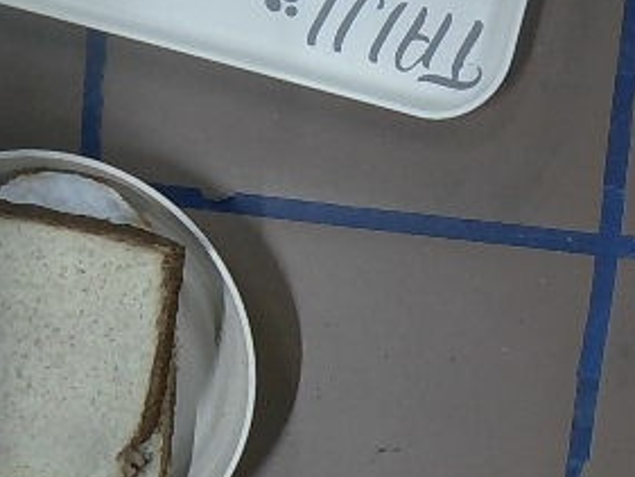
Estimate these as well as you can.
<question>Tell me how far it is between the spot at (x=202, y=89) and the spot at (x=618, y=471).
A. 64.1 cm B. 41.0 cm C. 26.2 cm</question>
<answer>C.</answer>
<question>Tell me the distance between the spot at (x=105, y=304) and the spot at (x=270, y=215).
A. 8.4 cm B. 36.7 cm C. 4.0 cm D. 17.6 cm</question>
<answer>A.</answer>
<question>Depth estimate for the spot at (x=105, y=304), please.
A. 47.7 cm B. 29.1 cm</question>
<answer>A.</answer>
<question>The spot at (x=547, y=71) — depth?
A. 46.4 cm B. 22.8 cm C. 11.2 cm</question>
<answer>A.</answer>
<question>How far from the camera would you say the spot at (x=270, y=215) is?
A. 50.1 cm B. 35.6 cm</question>
<answer>A.</answer>
<question>Looking at this photo, what's the depth of the spot at (x=202, y=89)?
A. 100.3 cm B. 50.3 cm C. 199.7 cm D. 25.3 cm</question>
<answer>B.</answer>
<question>How far off is the spot at (x=568, y=344) from whoever took this picture?
A. 71.5 cm B. 47.1 cm C. 108.6 cm D. 31.0 cm</question>
<answer>B.</answer>
<question>Tell me the distance from the viewpoint to the spot at (x=618, y=471).
A. 46.9 cm B. 22.2 cm C. 10.5 cm D. 99.1 cm</question>
<answer>A.</answer>
